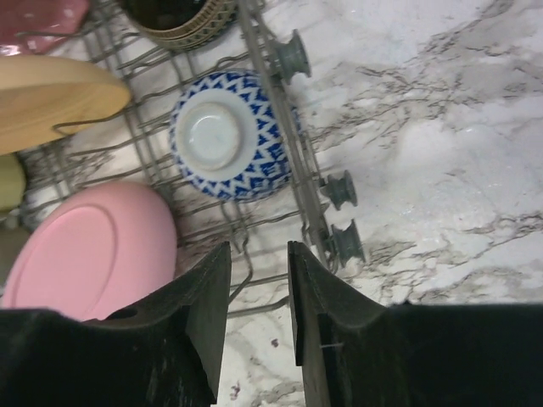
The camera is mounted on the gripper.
In the photo, is the pink plate located at x=103, y=252 further right or further left than the blue-patterned bowl located at x=225, y=137? Answer: Left.
When the blue-patterned bowl located at x=225, y=137 is moved to the pink plate located at x=103, y=252, is the motion up or down in the image? Answer: Down.
